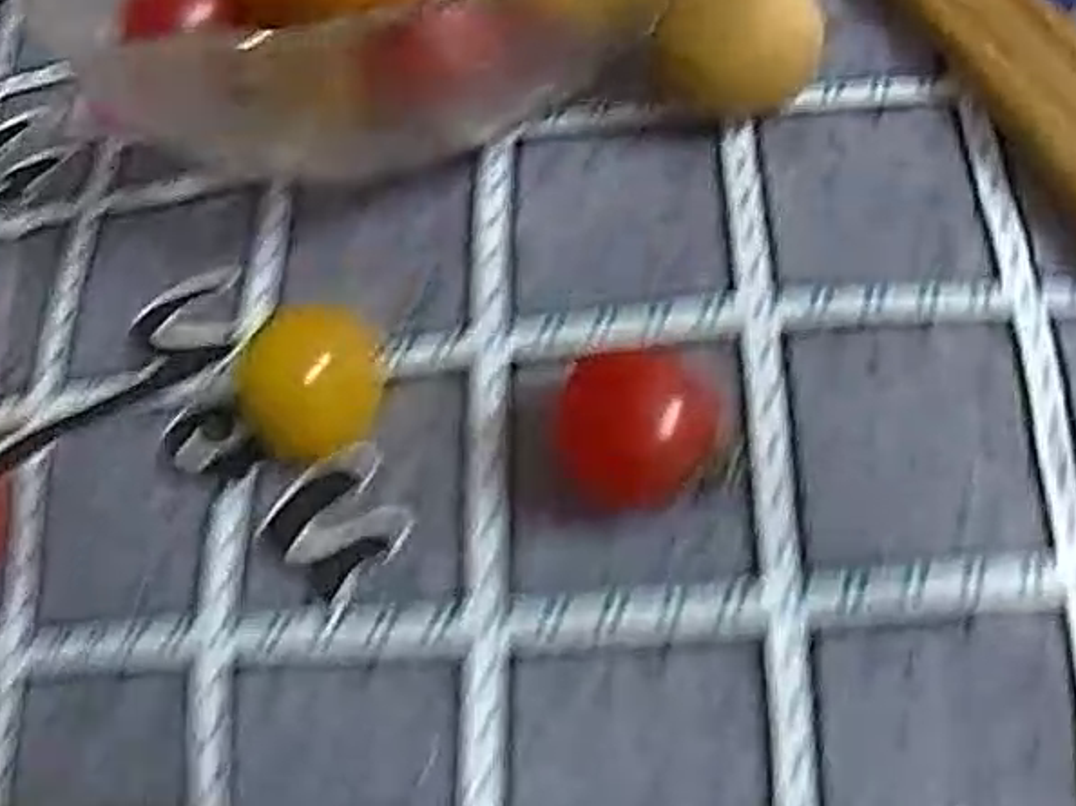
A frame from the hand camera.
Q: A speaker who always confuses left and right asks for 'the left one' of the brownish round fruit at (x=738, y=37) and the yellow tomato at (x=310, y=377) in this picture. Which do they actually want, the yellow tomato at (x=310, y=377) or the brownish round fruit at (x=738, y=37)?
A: the brownish round fruit
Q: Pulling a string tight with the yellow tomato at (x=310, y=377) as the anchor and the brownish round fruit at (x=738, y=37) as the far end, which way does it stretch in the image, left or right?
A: right
